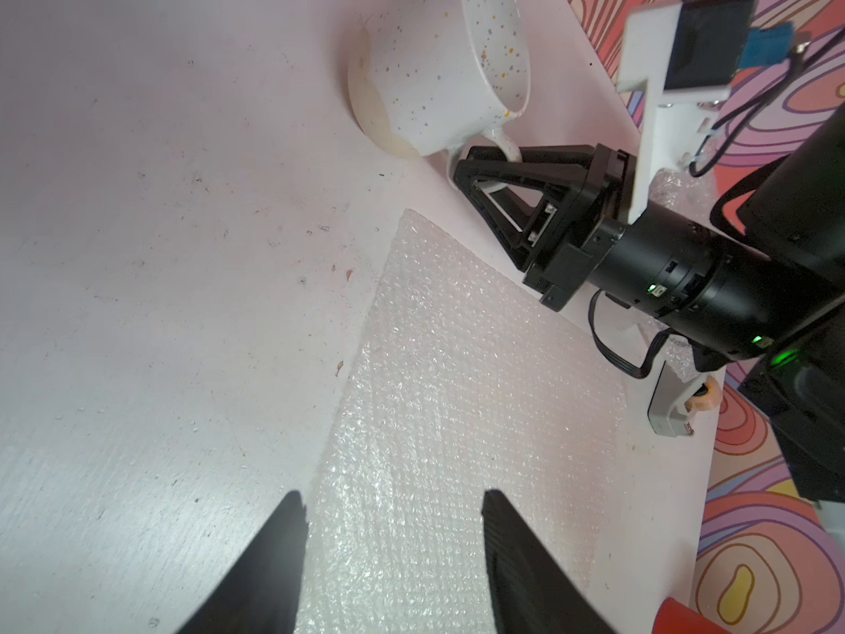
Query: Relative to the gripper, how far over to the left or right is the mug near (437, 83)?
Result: 2.7cm right
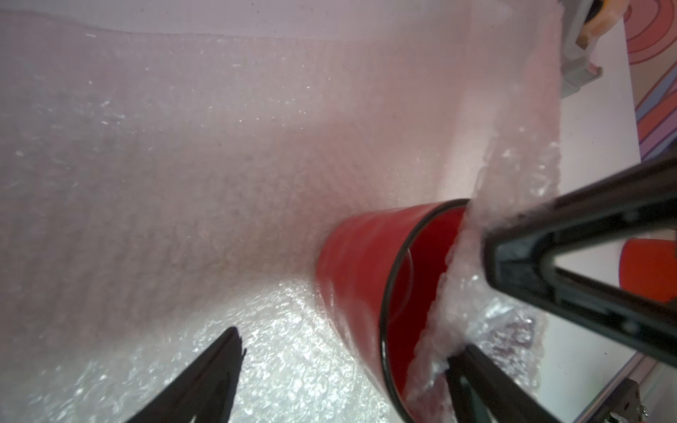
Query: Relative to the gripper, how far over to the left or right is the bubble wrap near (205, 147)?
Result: 7.4cm left
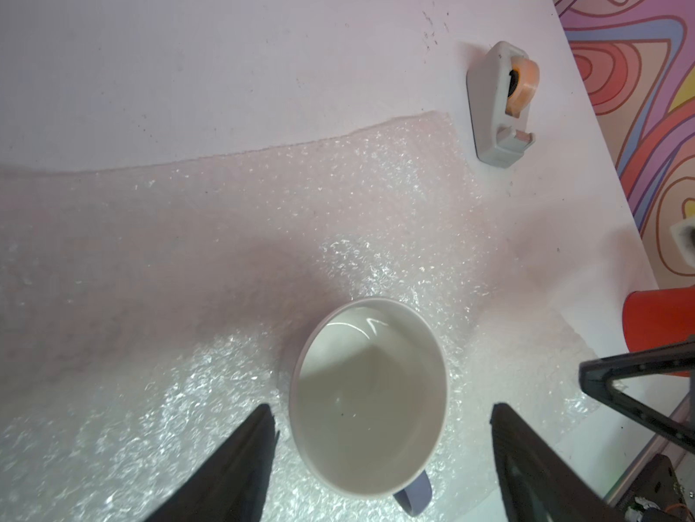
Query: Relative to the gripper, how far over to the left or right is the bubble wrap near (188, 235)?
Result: 12.7cm left
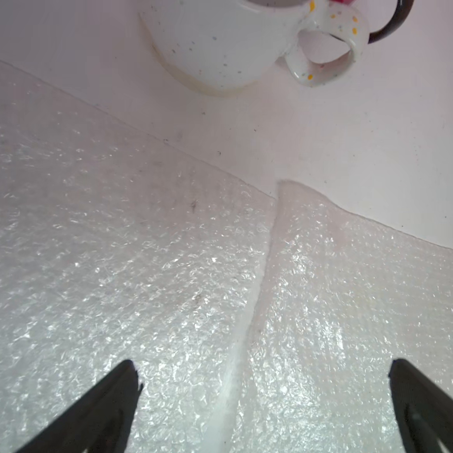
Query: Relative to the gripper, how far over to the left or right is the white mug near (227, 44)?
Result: 1.5cm left
